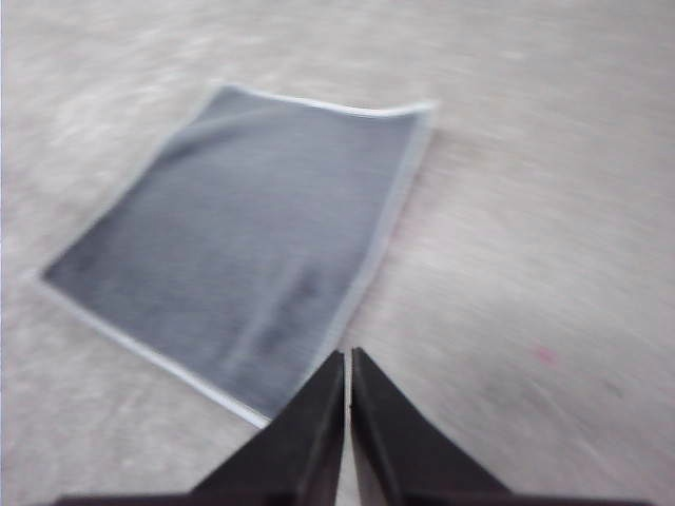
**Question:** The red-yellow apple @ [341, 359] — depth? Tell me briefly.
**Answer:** I don't see a red-yellow apple.

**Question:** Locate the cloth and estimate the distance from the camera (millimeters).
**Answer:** [248, 236], 353 millimetres

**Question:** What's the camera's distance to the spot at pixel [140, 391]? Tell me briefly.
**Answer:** 301 millimetres, roughly.

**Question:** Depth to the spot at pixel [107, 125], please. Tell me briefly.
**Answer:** About 452 millimetres from the camera.

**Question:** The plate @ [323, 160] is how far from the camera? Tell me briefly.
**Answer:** I can't find the plate in this picture.

